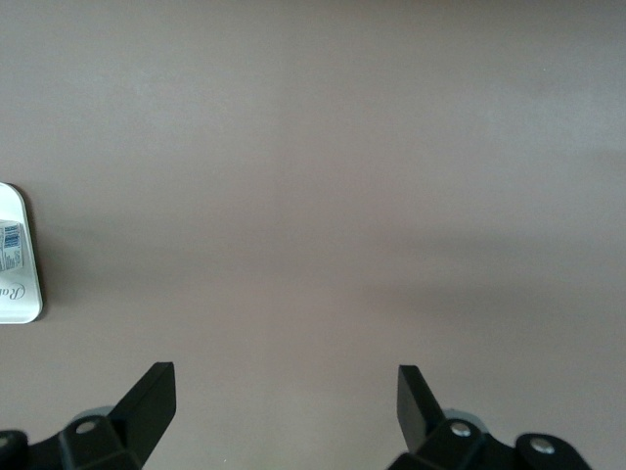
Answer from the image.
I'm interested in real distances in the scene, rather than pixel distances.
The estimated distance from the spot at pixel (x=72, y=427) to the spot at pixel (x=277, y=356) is 52.1cm.
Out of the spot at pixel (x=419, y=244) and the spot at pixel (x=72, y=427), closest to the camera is the spot at pixel (x=72, y=427).
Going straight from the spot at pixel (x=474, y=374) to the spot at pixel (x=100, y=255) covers 61.8cm.
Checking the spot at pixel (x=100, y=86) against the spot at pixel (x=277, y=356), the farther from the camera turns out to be the spot at pixel (x=277, y=356).
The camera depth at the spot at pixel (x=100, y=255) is 57.4cm.
